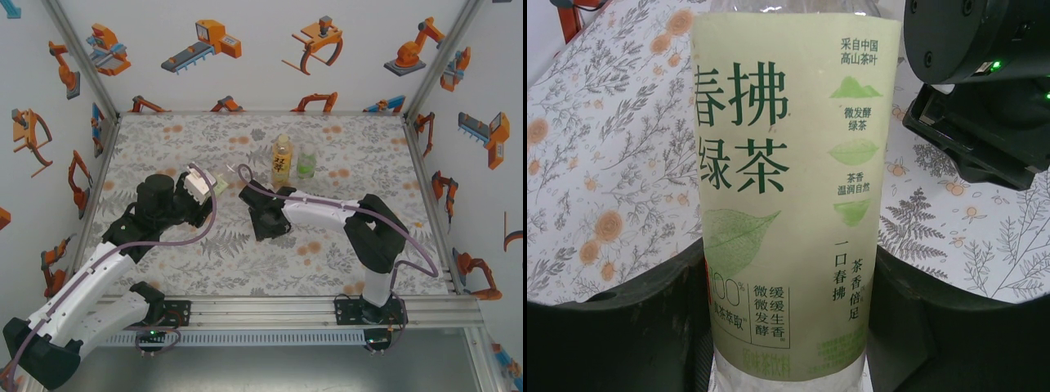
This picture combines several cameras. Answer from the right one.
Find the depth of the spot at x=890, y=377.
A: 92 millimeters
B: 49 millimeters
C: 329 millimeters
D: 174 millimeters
A: 92 millimeters
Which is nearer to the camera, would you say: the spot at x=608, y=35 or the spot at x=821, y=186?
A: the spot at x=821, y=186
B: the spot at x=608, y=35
A: the spot at x=821, y=186
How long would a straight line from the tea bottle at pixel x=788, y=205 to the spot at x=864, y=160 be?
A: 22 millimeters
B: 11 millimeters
A: 22 millimeters
